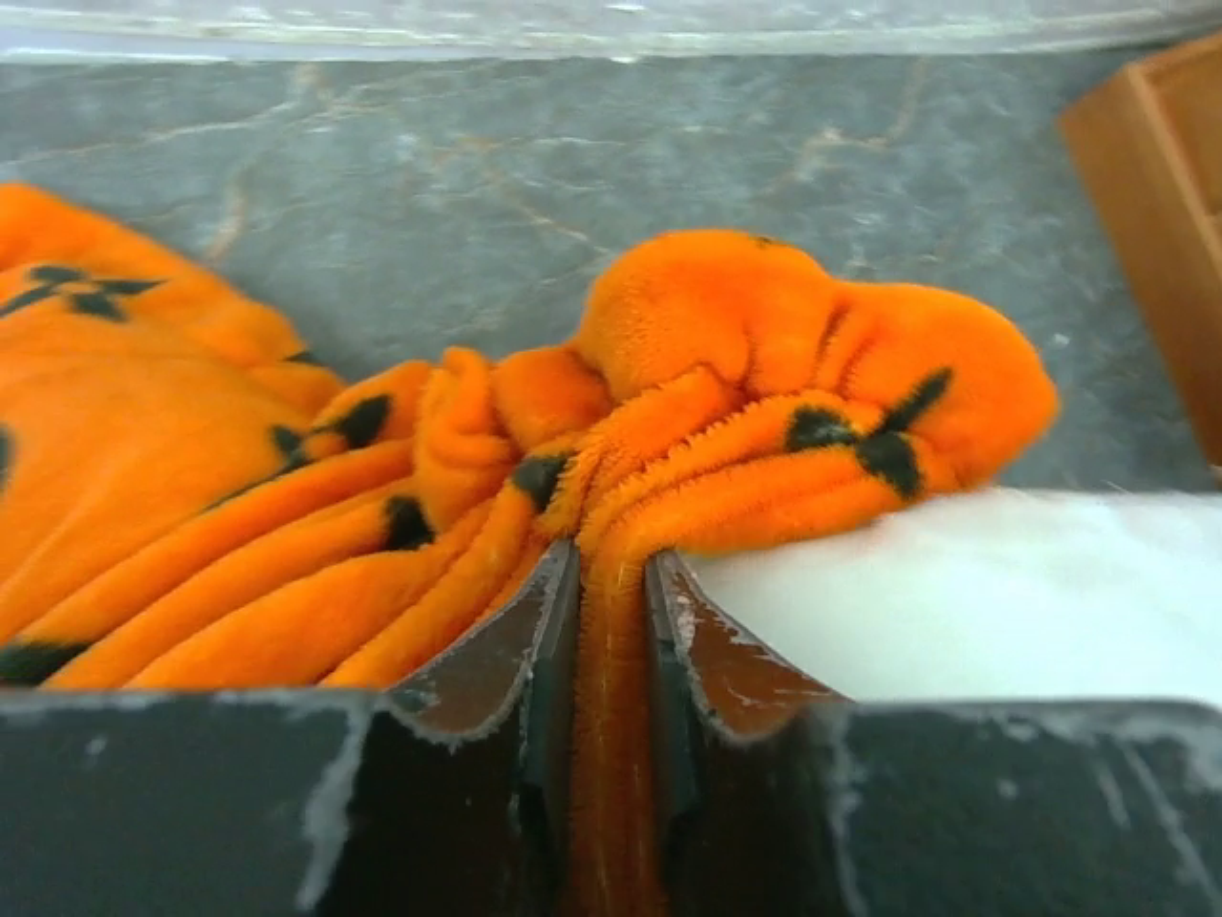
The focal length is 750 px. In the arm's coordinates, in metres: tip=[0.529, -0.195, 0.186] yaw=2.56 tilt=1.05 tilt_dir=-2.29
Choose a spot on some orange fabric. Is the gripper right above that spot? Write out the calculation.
Orange fabric: pixel (226, 516)
Spot straight below the gripper: (611, 553)
Error right in the image ≈ -0.084 m
Error up in the image ≈ 0.011 m
Image right, in the arm's axes = (cos(yaw), sin(yaw)) = (cos(2.56), sin(2.56)) = (-0.836, 0.549)
Image up, in the arm's axes = (-sin(yaw), cos(yaw)) = (-0.549, -0.836)
Move = error right * image right + error up * image up = -0.084 * (-0.836, 0.549) + 0.011 * (-0.549, -0.836) = (0.064, -0.055) m
New position = tip + move = (0.529, -0.195) + (0.064, -0.055) = (0.593, -0.250) m
Length of the move = sqrt(0.064^2 + (-0.055)^2) = 0.084 m
Lined up (within 0.02 m)? 0.084 >= 0.02, so no
